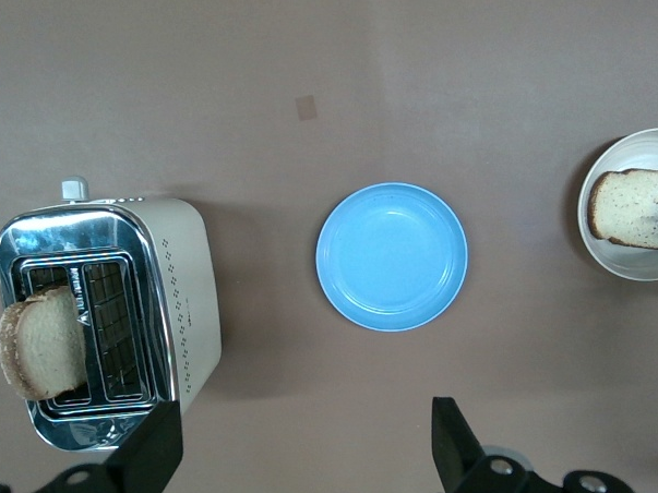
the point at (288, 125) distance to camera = 21.9 inches
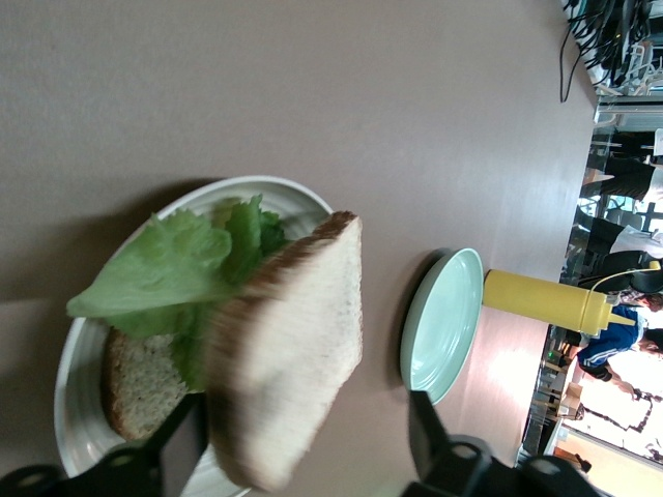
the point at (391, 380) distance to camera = 18.0 inches
